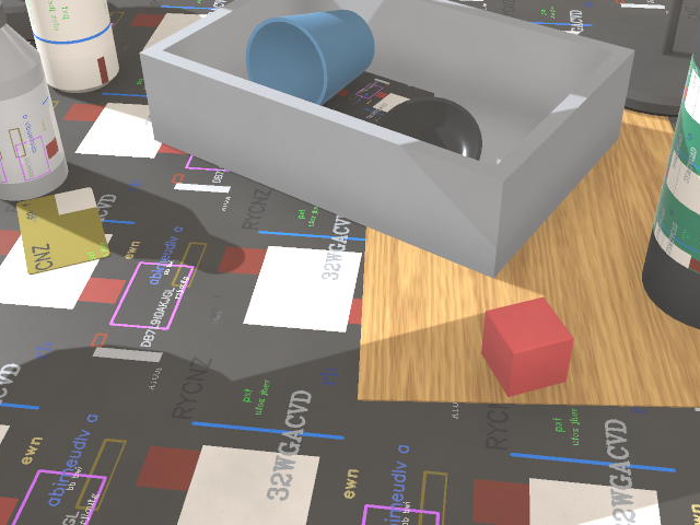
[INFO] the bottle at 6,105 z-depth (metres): 0.642
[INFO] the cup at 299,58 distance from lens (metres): 0.738
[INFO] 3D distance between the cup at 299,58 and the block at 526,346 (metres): 0.331
